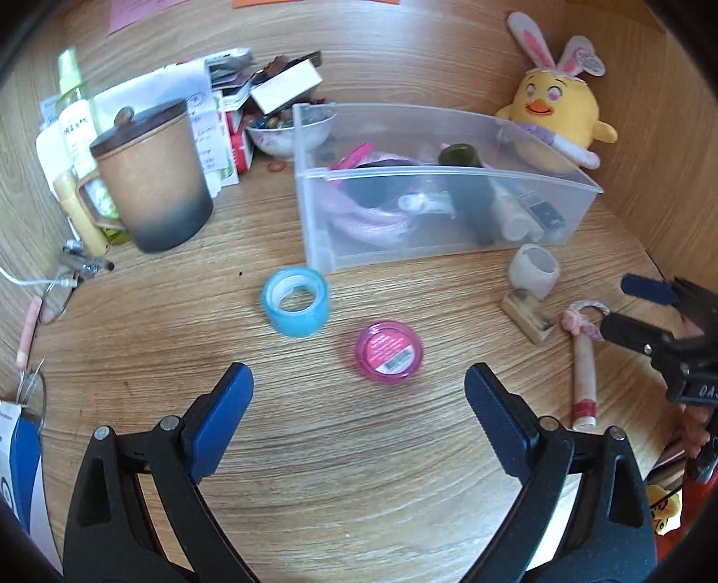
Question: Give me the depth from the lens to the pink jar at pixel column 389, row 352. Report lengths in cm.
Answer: about 13.8 cm

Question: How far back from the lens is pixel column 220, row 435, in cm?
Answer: about 7.2 cm

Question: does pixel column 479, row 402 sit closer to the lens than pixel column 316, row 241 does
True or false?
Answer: true

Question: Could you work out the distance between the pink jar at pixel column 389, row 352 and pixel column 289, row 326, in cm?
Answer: about 5.5 cm

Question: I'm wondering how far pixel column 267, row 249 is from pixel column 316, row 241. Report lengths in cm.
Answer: about 6.1 cm

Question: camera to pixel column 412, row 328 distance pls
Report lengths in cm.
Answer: about 16.0 cm

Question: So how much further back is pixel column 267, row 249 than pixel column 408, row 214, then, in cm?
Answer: about 4.1 cm

